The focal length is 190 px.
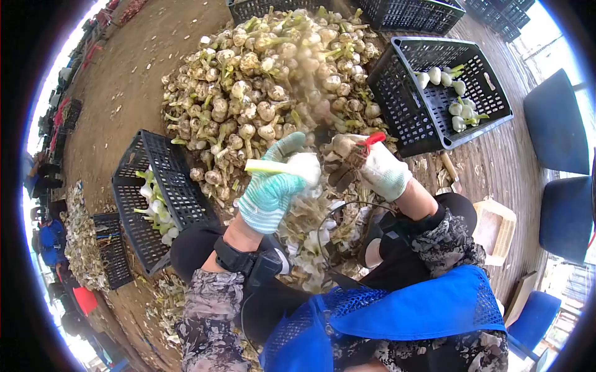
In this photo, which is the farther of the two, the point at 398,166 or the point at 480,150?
the point at 480,150

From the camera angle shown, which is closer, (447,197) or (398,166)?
(398,166)

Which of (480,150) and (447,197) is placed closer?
(447,197)

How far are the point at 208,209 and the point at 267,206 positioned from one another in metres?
0.531

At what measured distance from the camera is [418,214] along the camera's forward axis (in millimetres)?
245

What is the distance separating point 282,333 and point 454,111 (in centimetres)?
77.9

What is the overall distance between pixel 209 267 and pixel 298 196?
41.6 centimetres

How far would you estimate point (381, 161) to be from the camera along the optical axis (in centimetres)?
23.2

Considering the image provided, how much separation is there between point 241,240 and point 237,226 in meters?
0.020

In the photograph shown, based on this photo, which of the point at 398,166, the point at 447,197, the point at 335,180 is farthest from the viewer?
the point at 447,197

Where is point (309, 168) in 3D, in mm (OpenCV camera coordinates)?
(-8, -30, 257)

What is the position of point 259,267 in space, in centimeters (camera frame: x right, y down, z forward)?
(-7.6, 10.5, 23.8)

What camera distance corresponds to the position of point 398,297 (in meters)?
0.192

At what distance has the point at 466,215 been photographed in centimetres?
30.3

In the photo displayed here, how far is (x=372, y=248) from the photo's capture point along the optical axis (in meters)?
0.564

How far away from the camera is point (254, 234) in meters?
0.250

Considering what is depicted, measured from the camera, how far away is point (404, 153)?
1.717 feet

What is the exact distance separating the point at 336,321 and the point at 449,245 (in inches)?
7.86

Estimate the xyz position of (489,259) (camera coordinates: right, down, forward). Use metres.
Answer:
(0.769, 0.307, 0.534)

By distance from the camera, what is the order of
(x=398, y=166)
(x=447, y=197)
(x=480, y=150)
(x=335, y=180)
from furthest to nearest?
(x=480, y=150), (x=447, y=197), (x=335, y=180), (x=398, y=166)

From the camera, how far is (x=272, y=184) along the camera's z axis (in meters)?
0.218

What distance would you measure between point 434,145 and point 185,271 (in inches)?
21.80

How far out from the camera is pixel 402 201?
25.2 centimetres
